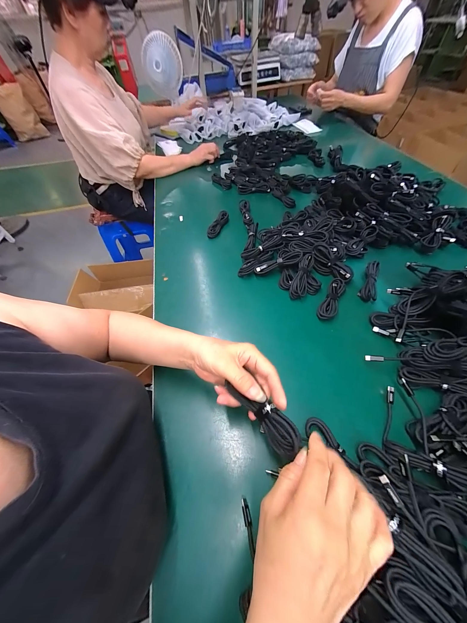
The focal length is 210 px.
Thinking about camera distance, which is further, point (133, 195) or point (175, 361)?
point (133, 195)

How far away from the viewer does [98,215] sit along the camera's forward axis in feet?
3.566

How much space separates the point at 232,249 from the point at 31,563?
0.831 meters

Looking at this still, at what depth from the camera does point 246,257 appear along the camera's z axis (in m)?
0.543

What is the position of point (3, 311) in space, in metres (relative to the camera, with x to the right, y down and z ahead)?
(-0.230, 0.000, 0.215)

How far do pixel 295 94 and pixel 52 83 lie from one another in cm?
160.4

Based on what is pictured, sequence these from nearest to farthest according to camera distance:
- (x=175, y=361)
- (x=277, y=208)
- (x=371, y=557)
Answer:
1. (x=371, y=557)
2. (x=175, y=361)
3. (x=277, y=208)

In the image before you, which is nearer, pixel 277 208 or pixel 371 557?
pixel 371 557

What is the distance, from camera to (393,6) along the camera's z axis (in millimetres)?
982

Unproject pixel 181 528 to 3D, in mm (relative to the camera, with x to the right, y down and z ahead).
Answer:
(-66, 276, 274)

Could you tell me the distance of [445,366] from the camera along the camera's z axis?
1.080 feet

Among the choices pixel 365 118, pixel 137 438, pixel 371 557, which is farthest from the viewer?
pixel 365 118

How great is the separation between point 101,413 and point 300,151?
3.781ft

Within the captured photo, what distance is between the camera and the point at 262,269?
1.674ft

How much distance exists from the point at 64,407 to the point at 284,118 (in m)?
1.570

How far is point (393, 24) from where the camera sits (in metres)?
0.923

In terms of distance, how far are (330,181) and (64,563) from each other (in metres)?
0.960

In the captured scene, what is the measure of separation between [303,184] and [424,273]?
18.99 inches

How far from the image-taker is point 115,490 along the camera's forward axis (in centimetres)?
20.4

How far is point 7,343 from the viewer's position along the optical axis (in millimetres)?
194

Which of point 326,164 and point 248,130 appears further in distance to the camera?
point 248,130

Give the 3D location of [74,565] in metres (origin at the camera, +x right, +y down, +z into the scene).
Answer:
(-0.116, 0.185, 0.156)

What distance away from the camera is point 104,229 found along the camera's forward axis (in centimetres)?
110.9
